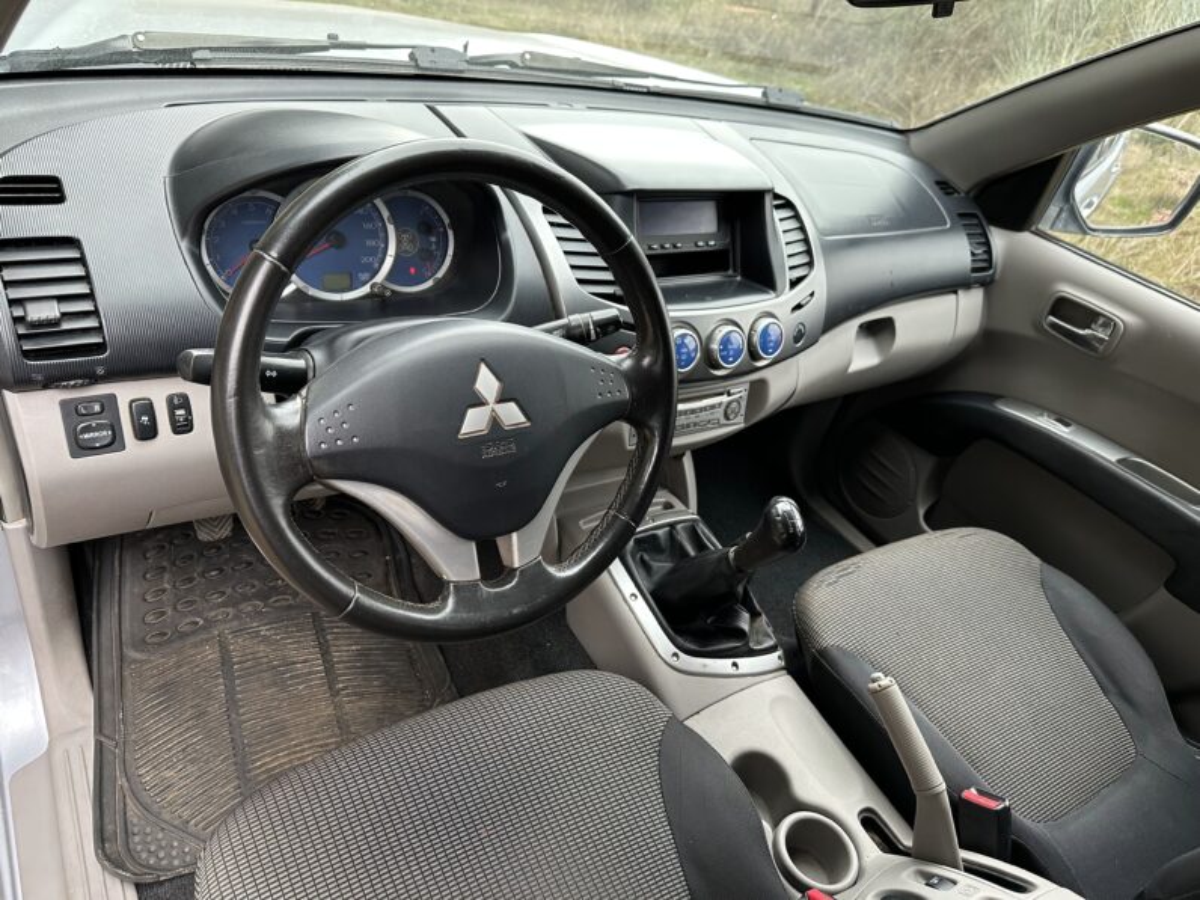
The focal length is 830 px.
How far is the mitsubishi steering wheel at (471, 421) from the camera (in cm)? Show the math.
Edges: (443, 141), (443, 641)
Actual size ≈ 41.1 cm
Size in the image = 641 − 141 = 500 px
Distance from the camera = focal length × actual size / size in the image = 830 × 41.1 / 500 = 68.2 cm
